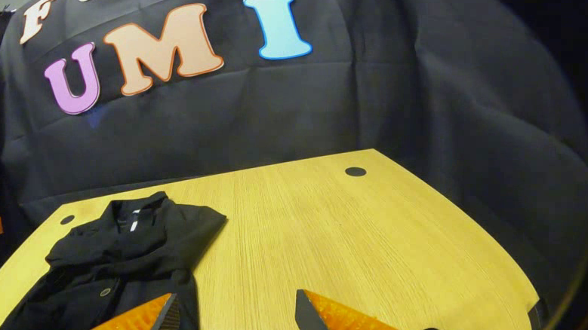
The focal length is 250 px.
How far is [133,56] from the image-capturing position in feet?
2.091

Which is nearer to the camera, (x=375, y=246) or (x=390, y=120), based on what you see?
(x=375, y=246)

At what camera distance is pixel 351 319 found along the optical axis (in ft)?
0.328

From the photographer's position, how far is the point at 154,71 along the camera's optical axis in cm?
67.7

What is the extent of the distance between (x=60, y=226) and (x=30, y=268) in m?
0.228

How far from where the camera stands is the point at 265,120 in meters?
0.773

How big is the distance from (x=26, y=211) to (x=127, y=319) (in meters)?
1.350

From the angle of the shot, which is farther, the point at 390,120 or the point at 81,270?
the point at 390,120

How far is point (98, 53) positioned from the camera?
0.602 metres

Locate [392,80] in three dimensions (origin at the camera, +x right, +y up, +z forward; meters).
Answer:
(0.342, 0.327, 0.748)

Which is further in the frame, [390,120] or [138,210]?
[390,120]

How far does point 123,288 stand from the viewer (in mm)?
259

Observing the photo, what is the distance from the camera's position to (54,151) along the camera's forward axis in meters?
0.672

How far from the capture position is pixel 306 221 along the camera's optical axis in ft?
1.357

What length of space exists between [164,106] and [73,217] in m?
0.502

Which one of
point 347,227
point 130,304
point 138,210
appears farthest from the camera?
point 138,210

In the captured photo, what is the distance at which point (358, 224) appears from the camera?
1.296 ft

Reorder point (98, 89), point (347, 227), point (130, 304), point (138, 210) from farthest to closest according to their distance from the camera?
1. point (98, 89)
2. point (138, 210)
3. point (347, 227)
4. point (130, 304)

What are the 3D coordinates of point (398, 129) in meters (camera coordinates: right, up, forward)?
(0.367, 0.153, 0.807)

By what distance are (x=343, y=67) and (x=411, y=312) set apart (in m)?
0.733

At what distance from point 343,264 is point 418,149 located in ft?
2.298

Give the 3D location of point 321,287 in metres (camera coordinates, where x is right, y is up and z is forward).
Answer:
(0.041, -0.164, 0.270)

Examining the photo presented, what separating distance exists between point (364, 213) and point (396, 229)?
7.0cm
